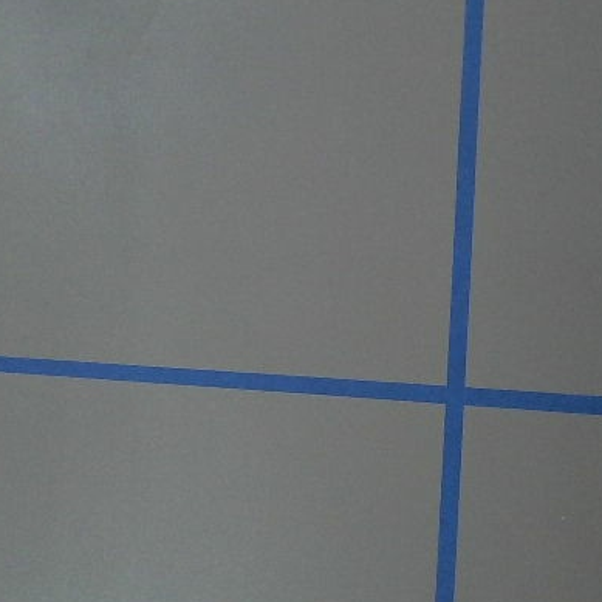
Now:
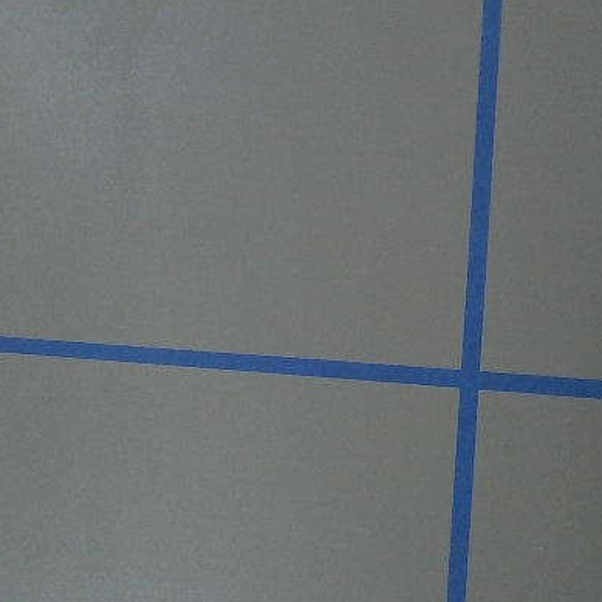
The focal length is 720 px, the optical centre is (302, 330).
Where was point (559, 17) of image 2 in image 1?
[539, 36]
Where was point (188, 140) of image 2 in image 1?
[175, 159]
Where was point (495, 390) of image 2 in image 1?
[481, 406]
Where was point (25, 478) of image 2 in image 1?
[17, 496]
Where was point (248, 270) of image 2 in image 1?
[235, 287]
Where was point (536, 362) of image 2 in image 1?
[520, 377]
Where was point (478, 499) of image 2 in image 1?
[465, 513]
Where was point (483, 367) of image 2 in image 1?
[468, 383]
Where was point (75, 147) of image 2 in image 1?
[63, 167]
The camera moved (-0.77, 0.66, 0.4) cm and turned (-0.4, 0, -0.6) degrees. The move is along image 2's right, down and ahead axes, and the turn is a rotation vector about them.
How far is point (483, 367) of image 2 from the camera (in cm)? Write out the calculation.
Match in image 1: (468, 383)
Lens distortion: small
With the camera's turn undone = (468, 383) rotated by (0.4, 0, 0.6) degrees = (467, 380)
Shift in x = 467 - 483 = -16 px
Pixels from centre = 467 - 302 = 165 px
Depth = (focal length × move right - pixels from centre × move ahead) / shift = (720 × (-0.77) - 165 × 0.4) / (-16) = (-554.4 - 66) / (-16) = -620.4 / (-16) = 38.8 cm
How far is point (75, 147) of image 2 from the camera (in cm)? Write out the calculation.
Match in image 1: (63, 167)
Lens distortion: small
With the camera's turn undone = (63, 167) rotated by (0.4, 0, 0.6) degrees = (64, 159)
Shift in y = 159 - 147 = 12 px
Pixels from centre = 159 - 330 = -171 px
Depth = (focal length × move down - pixels from centre × move ahead) / shift = (720 × 0.66 - (-171) × 0.4) / 12 = (475.2 - (-68.4)) / 12 = 543.6 / 12 = 45.3 cm
